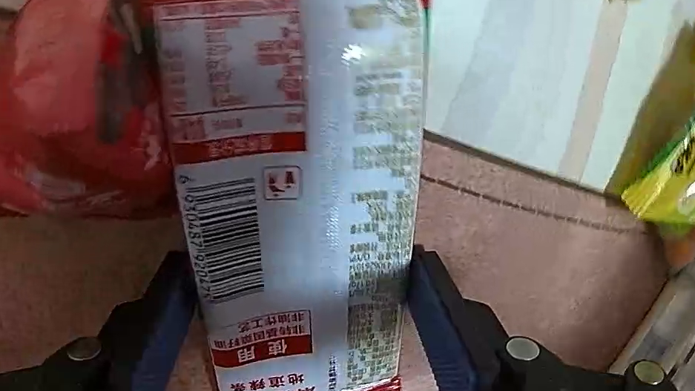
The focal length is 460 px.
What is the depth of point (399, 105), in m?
0.091
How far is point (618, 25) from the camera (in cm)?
14.1
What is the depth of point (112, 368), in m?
0.073
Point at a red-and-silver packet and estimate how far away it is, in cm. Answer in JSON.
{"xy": [290, 60], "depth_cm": 8.5}
